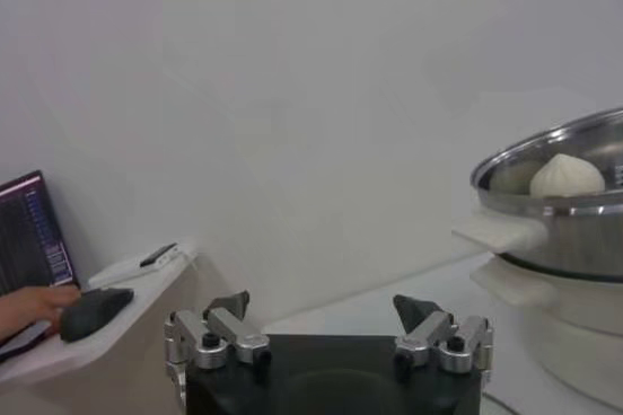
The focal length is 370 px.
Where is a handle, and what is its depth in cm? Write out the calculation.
Pixel: (524, 290)
Opposite edges: (479, 268), (550, 304)
Span in the image = sqrt((550 - 479)^2 + (304 - 268)^2) = 80 px
Real span ≈ 8.1 cm
Distance = focal length * real span / span in the image = 370 * 8.1 / 80 = 37.5 cm
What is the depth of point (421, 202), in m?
0.70
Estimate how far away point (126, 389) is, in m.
0.83
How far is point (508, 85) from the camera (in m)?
0.64
